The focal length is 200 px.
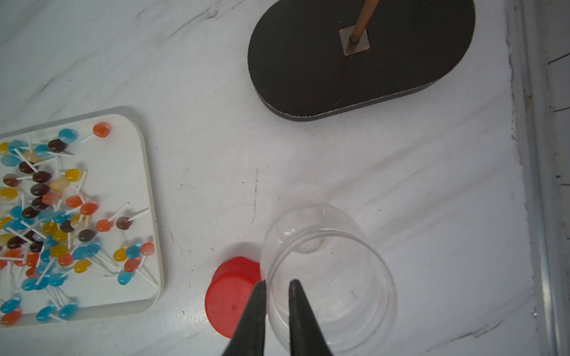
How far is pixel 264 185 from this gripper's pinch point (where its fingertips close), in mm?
140

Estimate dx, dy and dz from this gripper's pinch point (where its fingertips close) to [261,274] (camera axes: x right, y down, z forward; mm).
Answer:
(-17, 46, 120)

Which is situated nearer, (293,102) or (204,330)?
(293,102)

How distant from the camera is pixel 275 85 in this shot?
20.5cm

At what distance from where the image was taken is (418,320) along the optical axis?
8.31 inches

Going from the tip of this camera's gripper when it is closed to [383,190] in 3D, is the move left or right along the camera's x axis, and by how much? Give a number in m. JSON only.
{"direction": "right", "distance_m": 0.114}

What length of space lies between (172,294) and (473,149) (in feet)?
1.199

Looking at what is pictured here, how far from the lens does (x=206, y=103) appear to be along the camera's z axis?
234 millimetres

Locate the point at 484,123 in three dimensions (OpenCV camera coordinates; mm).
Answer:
(212, -52, 203)

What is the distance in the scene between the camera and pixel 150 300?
0.240 meters

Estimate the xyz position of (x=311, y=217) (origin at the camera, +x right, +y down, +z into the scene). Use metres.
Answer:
(0.039, 0.041, 0.221)

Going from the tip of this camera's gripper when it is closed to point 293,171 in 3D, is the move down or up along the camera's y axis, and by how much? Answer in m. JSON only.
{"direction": "up", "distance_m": 0.058}

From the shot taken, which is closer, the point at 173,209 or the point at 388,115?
the point at 388,115

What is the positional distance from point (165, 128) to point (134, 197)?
87mm

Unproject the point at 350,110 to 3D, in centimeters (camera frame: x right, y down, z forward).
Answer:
(7.9, -6.7, 21.3)

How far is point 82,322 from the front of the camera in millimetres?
255

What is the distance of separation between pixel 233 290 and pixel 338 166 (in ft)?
0.533

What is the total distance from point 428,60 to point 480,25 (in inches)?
3.07

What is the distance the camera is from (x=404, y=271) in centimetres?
21.2

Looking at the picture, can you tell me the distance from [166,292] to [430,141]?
1.112ft

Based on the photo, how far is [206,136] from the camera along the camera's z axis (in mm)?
234

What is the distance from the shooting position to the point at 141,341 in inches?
9.67

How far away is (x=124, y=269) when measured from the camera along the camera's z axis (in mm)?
234

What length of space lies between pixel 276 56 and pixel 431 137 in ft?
0.590

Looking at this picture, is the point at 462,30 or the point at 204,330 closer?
the point at 462,30
